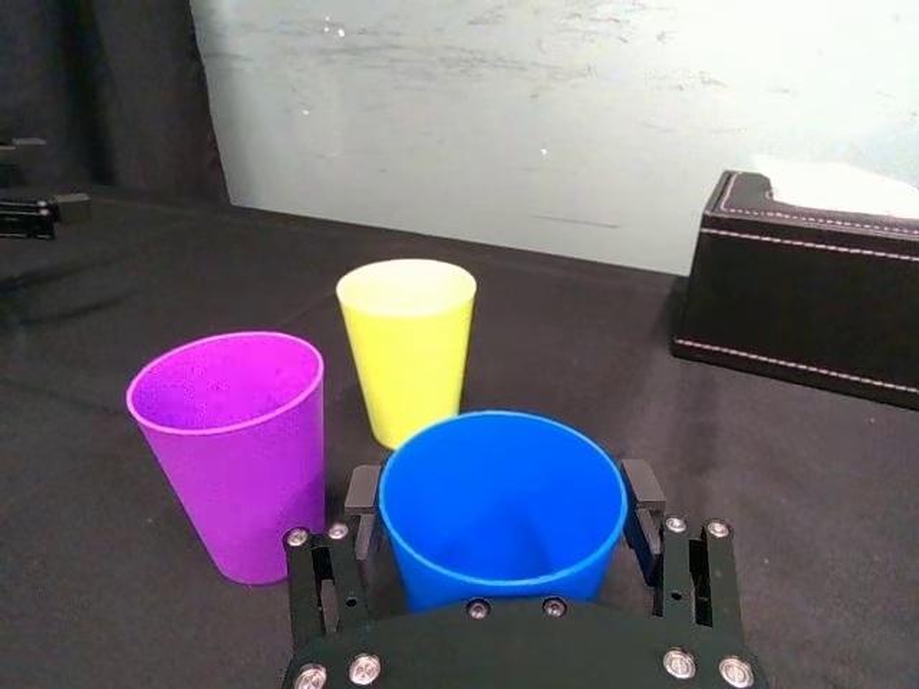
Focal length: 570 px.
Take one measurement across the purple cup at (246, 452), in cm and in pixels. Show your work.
Actual size ≈ 5.3 cm
Edge pixels: (176, 492), (322, 411)
Size in the image = sqrt((322 - 176)^2 + (492 - 411)^2) = 167 px
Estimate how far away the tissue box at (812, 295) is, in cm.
32.6
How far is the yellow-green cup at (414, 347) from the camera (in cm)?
26.0
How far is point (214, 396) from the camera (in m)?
0.224
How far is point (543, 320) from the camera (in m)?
0.411
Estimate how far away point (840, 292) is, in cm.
30.3
